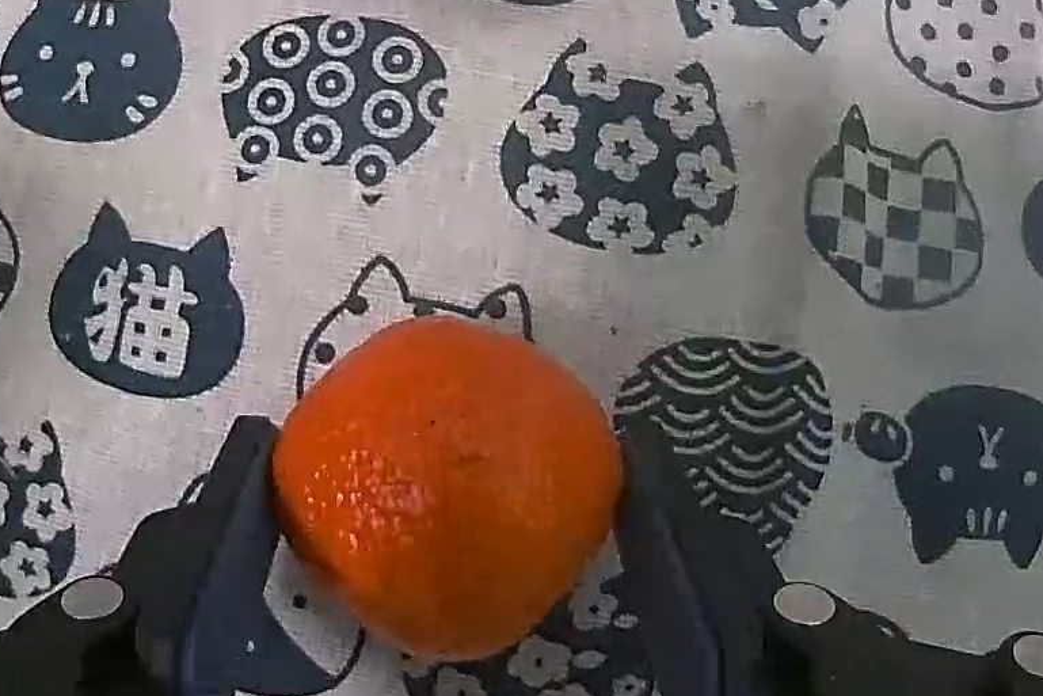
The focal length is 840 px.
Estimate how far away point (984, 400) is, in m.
0.128
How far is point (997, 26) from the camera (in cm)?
13.7
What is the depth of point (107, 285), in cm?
14.6
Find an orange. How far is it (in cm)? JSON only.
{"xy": [445, 474], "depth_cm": 9.5}
